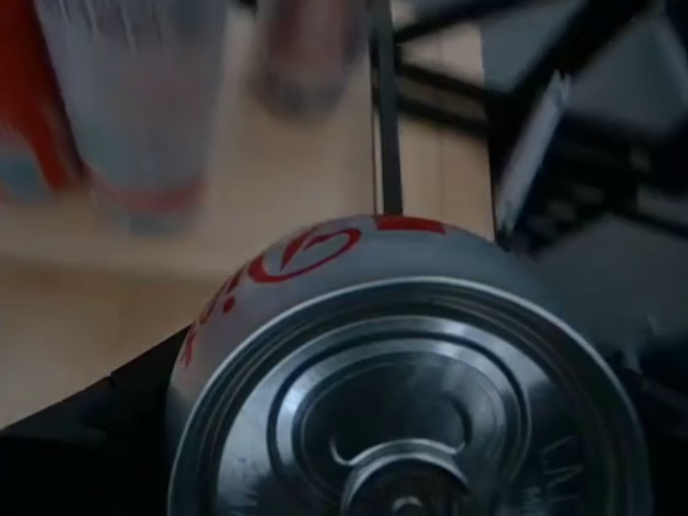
camera to the can located at <407, 374> distance pls
Use centimetres. -> 6.7 centimeters
I'd like to know the distance between the can located at <407, 374> and pixel <86, 115>. Use centimetres. -> 15.7 centimeters
From the camera, how far is pixel <303, 171> in centimetres? -> 27.8 centimeters
What is the distance between the camera and pixel <353, 135> in centimetres? -> 30.3 centimeters
Distance between pixel <469, 485> and pixel <353, 135> please
Use centimetres. -> 26.0 centimeters
how far away is pixel <383, 426> from the camera in this shot
Use centimetres. -> 6.7 centimeters
